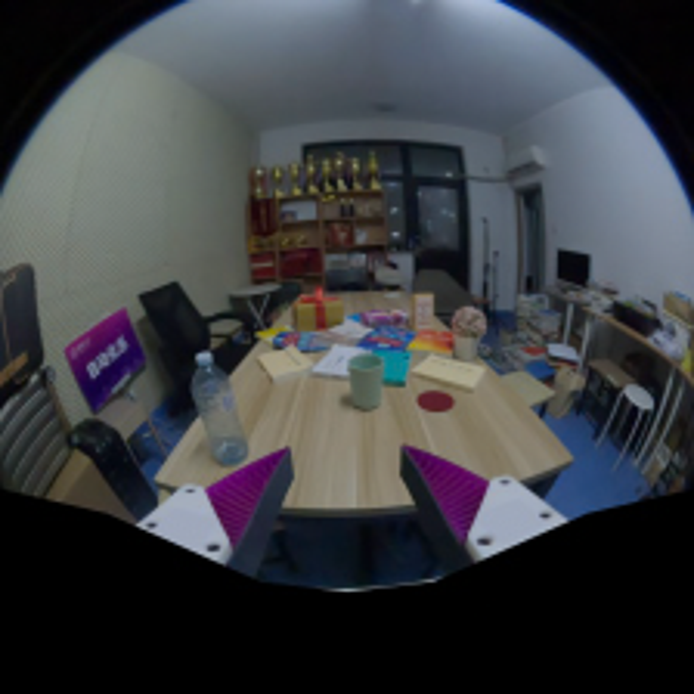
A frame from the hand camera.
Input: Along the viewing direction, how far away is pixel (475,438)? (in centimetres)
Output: Approximately 48.9 cm.
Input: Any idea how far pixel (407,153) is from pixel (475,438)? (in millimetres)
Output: Approximately 3985 mm.
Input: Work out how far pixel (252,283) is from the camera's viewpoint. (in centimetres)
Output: Approximately 360.0 cm.
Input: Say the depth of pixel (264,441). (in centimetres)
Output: Approximately 51.5 cm.
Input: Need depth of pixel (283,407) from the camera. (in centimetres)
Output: Approximately 64.1 cm.
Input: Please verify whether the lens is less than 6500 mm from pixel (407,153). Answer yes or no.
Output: Yes.
